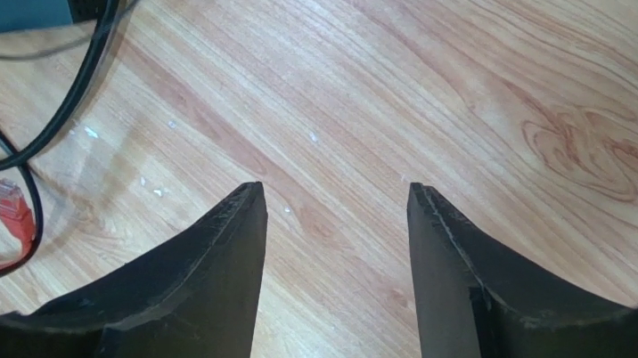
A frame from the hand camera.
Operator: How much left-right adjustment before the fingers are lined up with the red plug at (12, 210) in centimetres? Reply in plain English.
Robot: The horizontal offset in the image from the tool tip to the red plug at (12, 210) is 19.5 centimetres left.
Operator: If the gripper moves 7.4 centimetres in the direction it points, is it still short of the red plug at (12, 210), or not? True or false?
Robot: true
